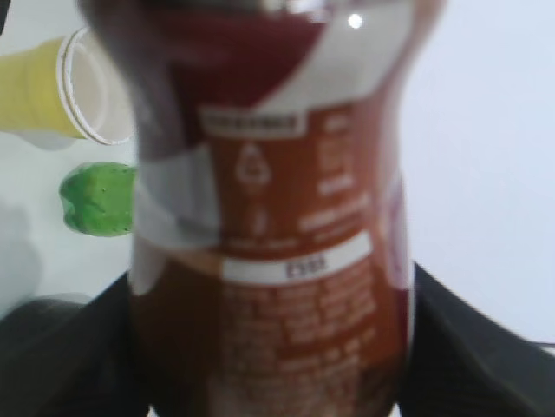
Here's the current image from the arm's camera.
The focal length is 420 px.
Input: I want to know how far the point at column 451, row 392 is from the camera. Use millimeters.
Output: 74 millimeters.
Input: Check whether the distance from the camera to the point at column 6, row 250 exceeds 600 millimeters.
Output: No.
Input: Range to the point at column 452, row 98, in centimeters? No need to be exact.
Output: 52 centimeters.
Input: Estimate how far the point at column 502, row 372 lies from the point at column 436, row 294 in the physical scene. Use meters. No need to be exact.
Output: 0.03 meters.
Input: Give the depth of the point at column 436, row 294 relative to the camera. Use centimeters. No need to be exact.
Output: 9 centimeters.
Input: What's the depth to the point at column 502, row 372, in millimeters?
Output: 65 millimeters.
